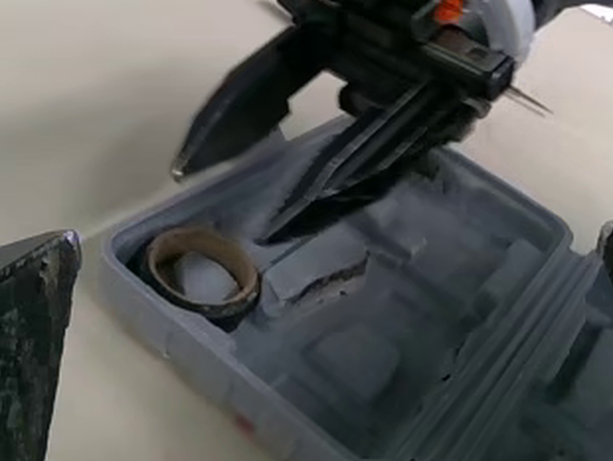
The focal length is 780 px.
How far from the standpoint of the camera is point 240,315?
0.816 ft

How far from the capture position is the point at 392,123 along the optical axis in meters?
0.245

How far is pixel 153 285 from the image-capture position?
0.802 feet

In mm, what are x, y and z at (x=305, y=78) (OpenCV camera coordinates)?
(0, -56, 284)

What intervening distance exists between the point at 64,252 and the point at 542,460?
7.60 inches

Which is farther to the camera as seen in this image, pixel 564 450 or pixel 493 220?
pixel 493 220

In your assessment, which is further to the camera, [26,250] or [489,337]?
[489,337]

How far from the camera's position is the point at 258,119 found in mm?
279

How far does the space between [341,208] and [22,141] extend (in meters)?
0.137

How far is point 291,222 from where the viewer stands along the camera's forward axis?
24.2 centimetres

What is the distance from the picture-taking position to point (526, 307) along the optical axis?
0.299m

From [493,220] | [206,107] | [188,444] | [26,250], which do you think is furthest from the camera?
[493,220]

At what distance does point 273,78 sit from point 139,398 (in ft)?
0.387

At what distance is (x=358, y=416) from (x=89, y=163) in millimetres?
146

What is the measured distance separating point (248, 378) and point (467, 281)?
11.7 cm

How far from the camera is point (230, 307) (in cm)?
24.7

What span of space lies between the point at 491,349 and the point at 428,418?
0.160ft

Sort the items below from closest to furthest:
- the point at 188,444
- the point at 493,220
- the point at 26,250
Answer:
the point at 26,250
the point at 188,444
the point at 493,220

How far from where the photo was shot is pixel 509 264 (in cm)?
32.2

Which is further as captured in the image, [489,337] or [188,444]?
[489,337]

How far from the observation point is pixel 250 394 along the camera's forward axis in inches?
8.94

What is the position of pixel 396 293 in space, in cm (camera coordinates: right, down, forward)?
(3.3, 2.3, 29.1)

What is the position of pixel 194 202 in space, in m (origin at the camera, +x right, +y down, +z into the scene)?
(-0.040, -0.010, 0.283)
